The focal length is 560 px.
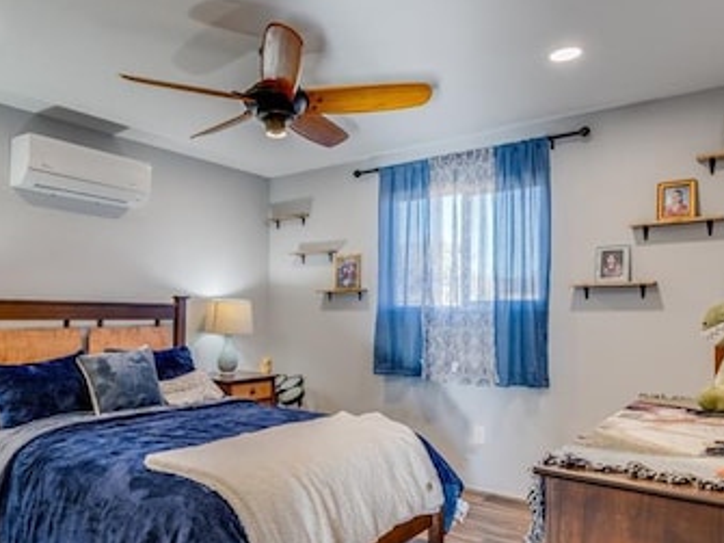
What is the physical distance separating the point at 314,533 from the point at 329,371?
2738 mm

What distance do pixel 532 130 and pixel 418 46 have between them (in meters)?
1.45

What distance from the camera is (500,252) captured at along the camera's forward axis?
3.96 metres

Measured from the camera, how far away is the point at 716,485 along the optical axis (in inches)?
47.6

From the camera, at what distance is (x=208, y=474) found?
1.95 m

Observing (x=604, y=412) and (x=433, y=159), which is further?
(x=433, y=159)

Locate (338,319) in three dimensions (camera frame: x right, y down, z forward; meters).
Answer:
(-0.23, 0.42, 4.78)

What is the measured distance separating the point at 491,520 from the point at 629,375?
122 centimetres

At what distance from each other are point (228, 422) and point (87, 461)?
82cm

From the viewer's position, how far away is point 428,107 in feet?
11.9

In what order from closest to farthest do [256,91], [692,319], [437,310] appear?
[256,91]
[692,319]
[437,310]

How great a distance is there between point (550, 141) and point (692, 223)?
988 mm

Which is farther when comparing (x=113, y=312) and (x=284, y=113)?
(x=113, y=312)

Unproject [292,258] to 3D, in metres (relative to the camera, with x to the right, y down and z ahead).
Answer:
(-0.66, -0.10, 5.10)

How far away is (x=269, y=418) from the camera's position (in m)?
3.03

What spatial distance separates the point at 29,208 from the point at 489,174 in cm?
311

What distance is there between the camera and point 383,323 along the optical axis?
174 inches

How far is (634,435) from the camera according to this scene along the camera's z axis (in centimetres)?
165

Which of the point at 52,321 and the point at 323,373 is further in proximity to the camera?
the point at 323,373

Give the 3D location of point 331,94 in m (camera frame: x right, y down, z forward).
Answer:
(-0.16, -0.80, 2.62)

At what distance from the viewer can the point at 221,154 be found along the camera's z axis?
4.53 metres

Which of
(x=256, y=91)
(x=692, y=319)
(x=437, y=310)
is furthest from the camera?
(x=437, y=310)

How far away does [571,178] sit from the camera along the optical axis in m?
3.80
